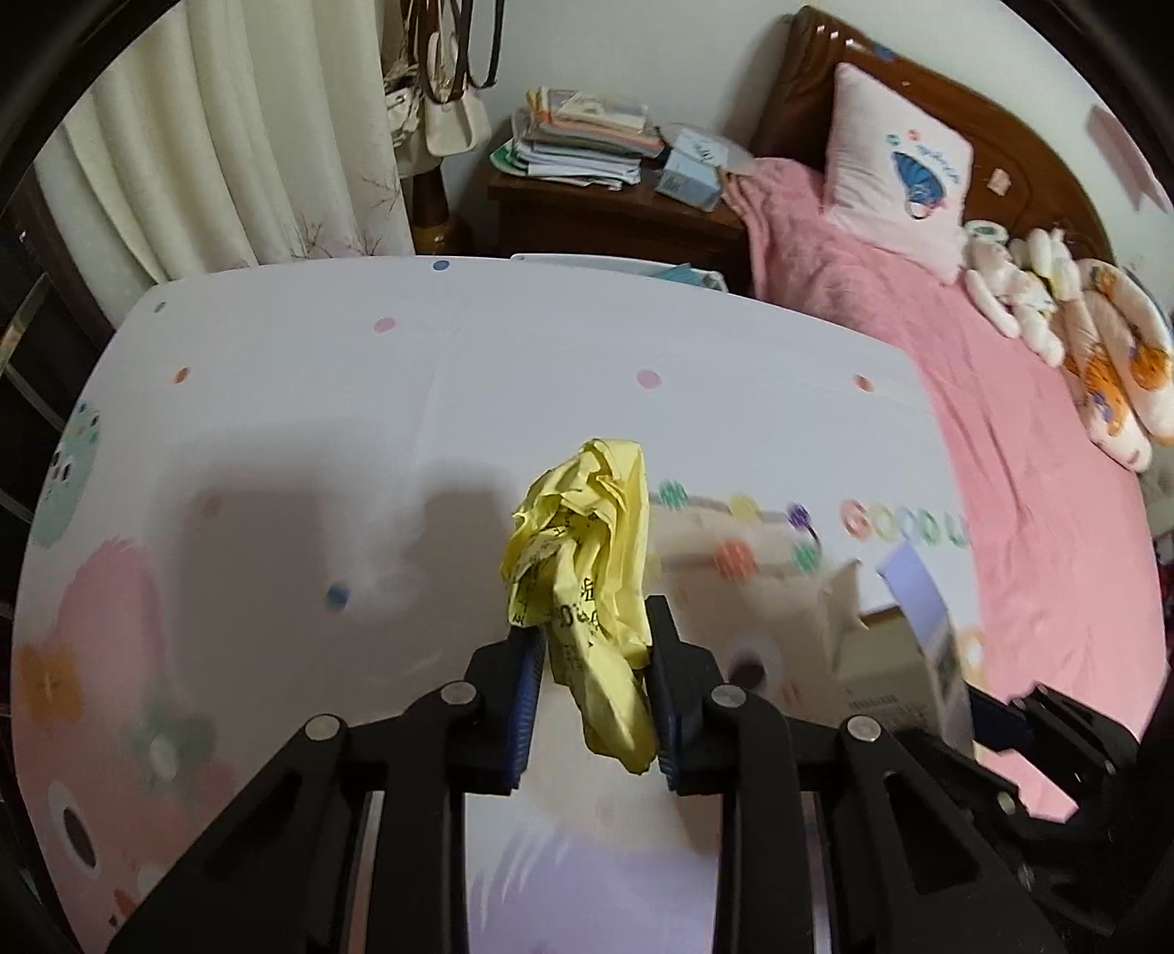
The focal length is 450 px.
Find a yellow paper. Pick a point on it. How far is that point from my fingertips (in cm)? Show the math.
Where the fingertips would meet: pixel (585, 613), depth ≈ 13.1 cm
Yellow paper: pixel (572, 568), depth ≈ 9.2 cm
Forward = object depth - fingertip depth = 9.2 - 13.1 = -3.9 cm
Right of the fingertips ≈ -0.2 cm
Down from the fingertips ≈ -2.0 cm
Distance = √(forward² + right² + down²) = √((-3.9)² + (-0.2)² + (-2.0)²) = 4.4 cm
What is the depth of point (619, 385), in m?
0.224
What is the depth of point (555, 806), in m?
0.142
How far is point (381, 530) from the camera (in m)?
0.178
